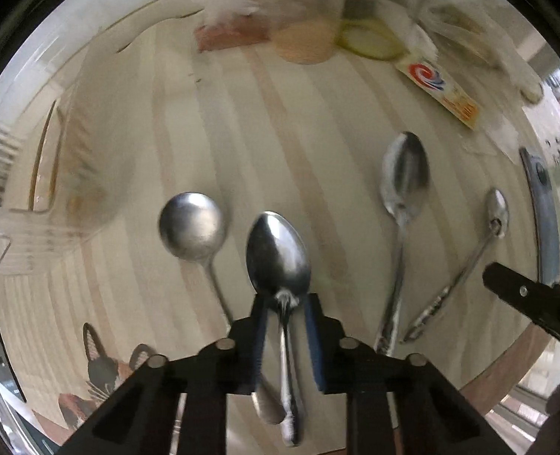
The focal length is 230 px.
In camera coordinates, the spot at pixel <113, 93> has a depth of 16.2 centimeters.
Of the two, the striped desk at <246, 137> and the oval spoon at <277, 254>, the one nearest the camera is the oval spoon.
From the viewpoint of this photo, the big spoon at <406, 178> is 11.7 centimeters away.
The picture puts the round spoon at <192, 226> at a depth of 12.6 centimeters.
